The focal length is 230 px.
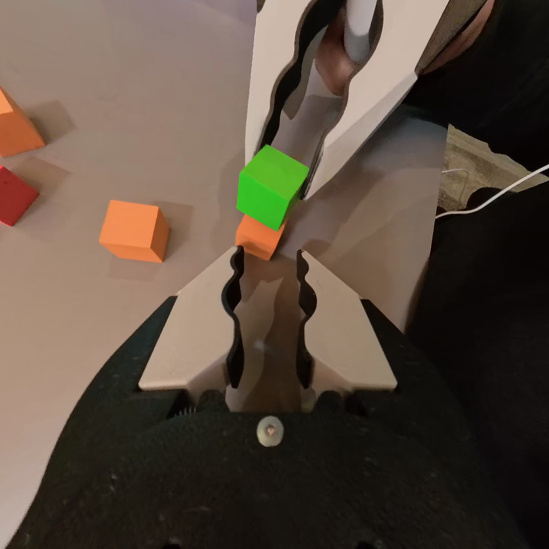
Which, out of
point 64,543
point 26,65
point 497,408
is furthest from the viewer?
point 26,65

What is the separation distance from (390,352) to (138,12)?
315 millimetres

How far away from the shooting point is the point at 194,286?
0.328ft

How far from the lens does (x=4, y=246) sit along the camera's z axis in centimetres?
13.3

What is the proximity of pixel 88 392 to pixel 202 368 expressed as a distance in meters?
0.03

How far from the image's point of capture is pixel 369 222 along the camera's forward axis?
0.19 meters

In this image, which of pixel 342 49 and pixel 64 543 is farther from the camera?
pixel 342 49

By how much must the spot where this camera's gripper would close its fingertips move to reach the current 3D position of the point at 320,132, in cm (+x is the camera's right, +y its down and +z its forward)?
(4.1, -11.1, 5.0)

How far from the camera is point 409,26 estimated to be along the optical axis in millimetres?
90

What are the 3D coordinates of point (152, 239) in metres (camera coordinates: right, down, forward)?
(-0.067, -0.019, 0.127)

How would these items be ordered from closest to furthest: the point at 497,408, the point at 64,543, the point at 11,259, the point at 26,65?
the point at 64,543, the point at 497,408, the point at 11,259, the point at 26,65

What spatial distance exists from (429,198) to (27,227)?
0.30 metres

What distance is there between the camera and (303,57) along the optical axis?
0.363ft

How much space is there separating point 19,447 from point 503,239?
0.981ft

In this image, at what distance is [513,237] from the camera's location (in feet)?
0.49

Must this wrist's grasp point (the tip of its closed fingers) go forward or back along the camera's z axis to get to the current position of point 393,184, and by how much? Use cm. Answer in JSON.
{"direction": "forward", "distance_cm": 5.2}

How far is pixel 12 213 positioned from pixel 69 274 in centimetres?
4.6

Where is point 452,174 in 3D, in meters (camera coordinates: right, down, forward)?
(0.994, -0.556, 1.284)

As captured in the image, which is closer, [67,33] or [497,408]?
[497,408]

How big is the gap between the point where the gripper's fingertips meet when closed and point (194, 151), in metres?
0.10

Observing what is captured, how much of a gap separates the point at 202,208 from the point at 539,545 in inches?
8.96

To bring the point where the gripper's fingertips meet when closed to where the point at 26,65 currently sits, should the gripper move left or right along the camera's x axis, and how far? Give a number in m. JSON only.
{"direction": "left", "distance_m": 0.176}

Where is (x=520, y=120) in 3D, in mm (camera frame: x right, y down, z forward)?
(213, -133, 199)

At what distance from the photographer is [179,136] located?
17.4 cm

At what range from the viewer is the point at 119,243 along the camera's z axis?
4.81 inches

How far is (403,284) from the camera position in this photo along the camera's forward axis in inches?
7.09

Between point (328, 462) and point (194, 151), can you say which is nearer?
point (328, 462)
